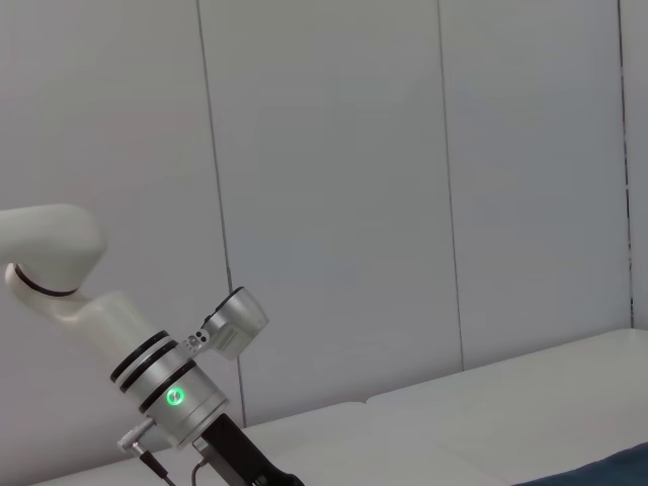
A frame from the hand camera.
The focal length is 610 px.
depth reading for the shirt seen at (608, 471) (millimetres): 622
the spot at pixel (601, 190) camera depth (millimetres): 1084
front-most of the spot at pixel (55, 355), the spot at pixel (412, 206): spot at pixel (55, 355)
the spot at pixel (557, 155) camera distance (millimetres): 1043
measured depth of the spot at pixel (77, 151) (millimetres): 748
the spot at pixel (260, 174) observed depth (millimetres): 840
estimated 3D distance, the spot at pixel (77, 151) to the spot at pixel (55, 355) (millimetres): 252
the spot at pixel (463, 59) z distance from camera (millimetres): 957
